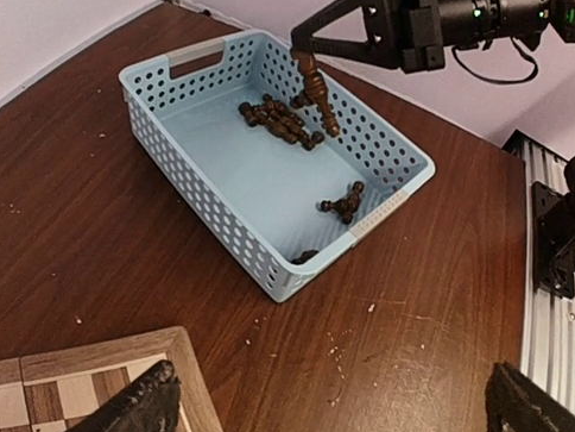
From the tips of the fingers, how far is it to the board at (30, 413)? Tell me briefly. 274 mm in a straight line.
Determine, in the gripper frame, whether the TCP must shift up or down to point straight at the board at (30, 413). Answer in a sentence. In the gripper frame, the vertical direction toward the board at (30, 413) is down.
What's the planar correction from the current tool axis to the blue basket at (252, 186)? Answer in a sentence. Move the gripper 89 mm left and 95 mm down.
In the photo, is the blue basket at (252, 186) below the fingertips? No.
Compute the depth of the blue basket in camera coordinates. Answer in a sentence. It's roughly 430 mm from the lens.
